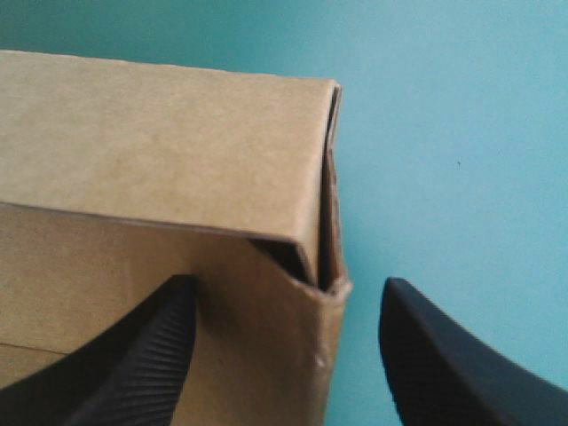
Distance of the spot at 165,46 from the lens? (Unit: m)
0.27 m
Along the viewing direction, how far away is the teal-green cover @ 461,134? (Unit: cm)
25 cm
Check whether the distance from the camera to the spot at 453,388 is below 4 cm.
no
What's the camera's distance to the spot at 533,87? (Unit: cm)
25 cm
